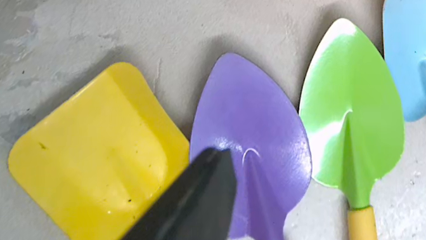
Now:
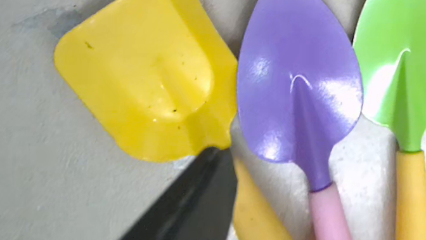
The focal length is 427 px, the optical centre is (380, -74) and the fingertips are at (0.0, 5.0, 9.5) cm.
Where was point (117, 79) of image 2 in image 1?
[71, 176]
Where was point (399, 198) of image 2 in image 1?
out of view
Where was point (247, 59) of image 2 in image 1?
[199, 138]
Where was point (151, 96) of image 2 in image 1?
[105, 189]
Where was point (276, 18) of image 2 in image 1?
[225, 95]
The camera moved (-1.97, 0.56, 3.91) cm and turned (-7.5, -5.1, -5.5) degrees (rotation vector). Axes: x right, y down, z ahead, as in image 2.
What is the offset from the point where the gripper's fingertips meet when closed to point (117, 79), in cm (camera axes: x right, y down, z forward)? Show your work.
In image 1: (71, 176)
Lens distortion: small
Without the rotation = (71, 176) rotated by (7.5, 5.1, 5.5) degrees = (124, 70)
Disparity in y = 70 - 79 = -9 px, too small to triangulate
Depth by eye: about 22.2 cm
Right of the camera: about -13.7 cm
Down from the camera: about 7.5 cm
From the fingertips = (right, down, depth) - fingertips = (-13.7, 7.5, 22.2) - (0.0, 5.0, 9.5) = (-13.7, 2.5, 12.7) cm
Is that point where the fingertips would close? no
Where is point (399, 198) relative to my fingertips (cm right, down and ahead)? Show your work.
In image 1: out of view, so can't triangulate
Depth by eye: about 25.1 cm
Right of the camera: about 1.1 cm
Down from the camera: about 15.0 cm
From the fingertips = (right, down, depth) - fingertips = (1.1, 15.0, 25.1) - (0.0, 5.0, 9.5) = (1.1, 10.0, 15.6) cm
Is that point where the fingertips would close? no
